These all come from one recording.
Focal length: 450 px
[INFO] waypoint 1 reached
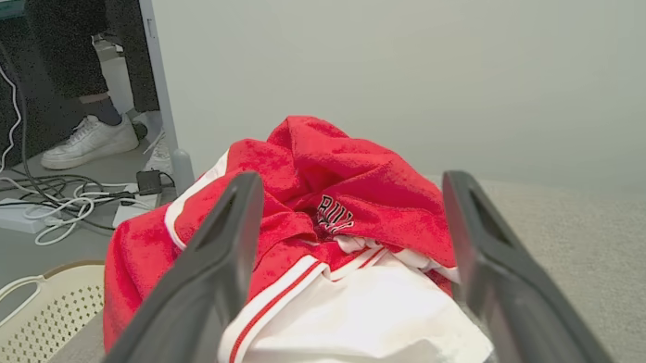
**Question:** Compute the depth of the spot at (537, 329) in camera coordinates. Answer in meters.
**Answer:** 0.066 m

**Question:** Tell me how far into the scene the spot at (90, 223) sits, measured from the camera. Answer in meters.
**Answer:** 1.234 m

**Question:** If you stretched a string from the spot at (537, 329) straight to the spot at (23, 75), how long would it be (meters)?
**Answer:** 1.643 m

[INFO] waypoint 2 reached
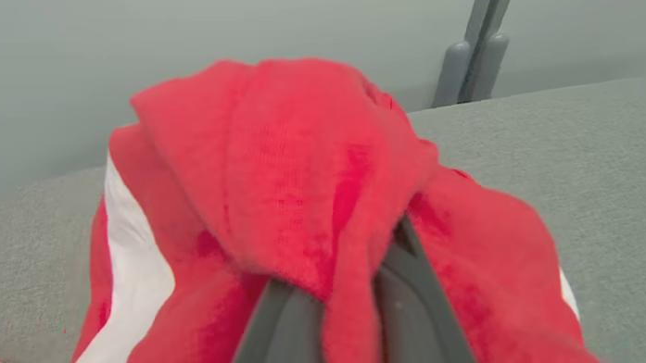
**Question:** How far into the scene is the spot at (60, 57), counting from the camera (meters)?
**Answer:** 0.532 m

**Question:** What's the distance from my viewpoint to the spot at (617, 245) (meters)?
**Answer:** 0.345 m

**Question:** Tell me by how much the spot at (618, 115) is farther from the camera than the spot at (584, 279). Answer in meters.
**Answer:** 0.117 m

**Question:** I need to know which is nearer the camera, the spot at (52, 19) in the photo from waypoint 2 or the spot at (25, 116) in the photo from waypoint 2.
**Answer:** The spot at (52, 19) in the photo from waypoint 2

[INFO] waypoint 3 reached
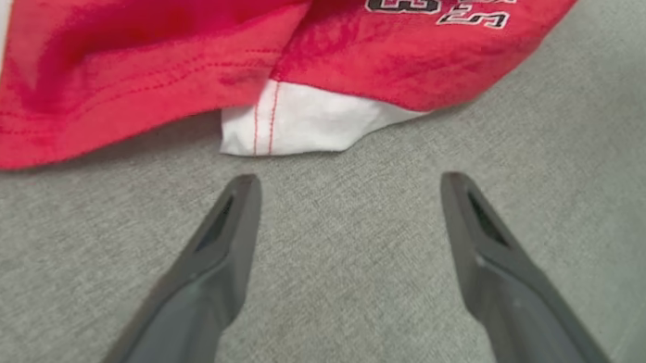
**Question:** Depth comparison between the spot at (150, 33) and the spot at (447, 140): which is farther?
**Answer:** The spot at (447, 140)

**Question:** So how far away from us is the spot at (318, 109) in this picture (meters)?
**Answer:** 0.161 m

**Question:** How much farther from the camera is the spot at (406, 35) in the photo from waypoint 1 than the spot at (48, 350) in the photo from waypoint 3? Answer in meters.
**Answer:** 0.583 m

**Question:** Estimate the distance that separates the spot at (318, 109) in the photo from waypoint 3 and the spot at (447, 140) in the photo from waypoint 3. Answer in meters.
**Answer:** 0.065 m

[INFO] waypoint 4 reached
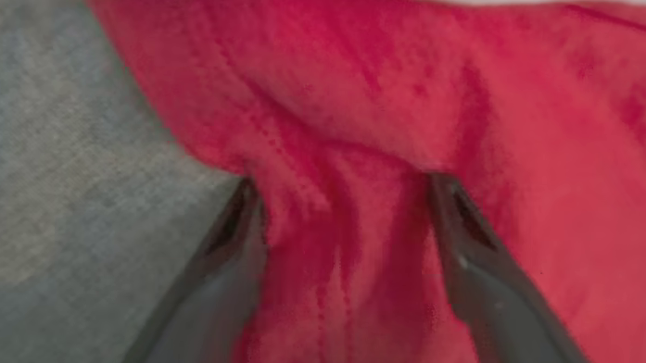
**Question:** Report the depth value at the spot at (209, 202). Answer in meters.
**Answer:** 0.096 m

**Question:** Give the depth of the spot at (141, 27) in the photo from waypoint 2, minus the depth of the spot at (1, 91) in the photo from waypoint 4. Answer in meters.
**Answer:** 0.442 m

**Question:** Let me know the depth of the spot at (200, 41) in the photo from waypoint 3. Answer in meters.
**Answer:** 0.143 m

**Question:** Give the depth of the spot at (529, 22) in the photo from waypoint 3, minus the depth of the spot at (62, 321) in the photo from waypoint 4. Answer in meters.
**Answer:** 0.076 m

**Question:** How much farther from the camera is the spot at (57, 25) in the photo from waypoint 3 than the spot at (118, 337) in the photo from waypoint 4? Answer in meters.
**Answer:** 0.029 m

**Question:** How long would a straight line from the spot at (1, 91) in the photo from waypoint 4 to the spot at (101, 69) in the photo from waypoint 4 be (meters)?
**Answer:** 0.017 m

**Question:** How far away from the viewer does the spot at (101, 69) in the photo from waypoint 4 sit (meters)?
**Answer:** 0.085 m

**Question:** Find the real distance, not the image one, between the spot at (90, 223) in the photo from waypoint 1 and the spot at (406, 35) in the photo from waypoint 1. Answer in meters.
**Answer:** 0.968 m

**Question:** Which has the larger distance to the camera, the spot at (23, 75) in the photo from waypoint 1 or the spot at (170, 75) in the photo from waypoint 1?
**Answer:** The spot at (23, 75) in the photo from waypoint 1

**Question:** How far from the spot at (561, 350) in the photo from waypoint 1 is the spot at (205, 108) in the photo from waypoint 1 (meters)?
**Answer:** 0.888 m

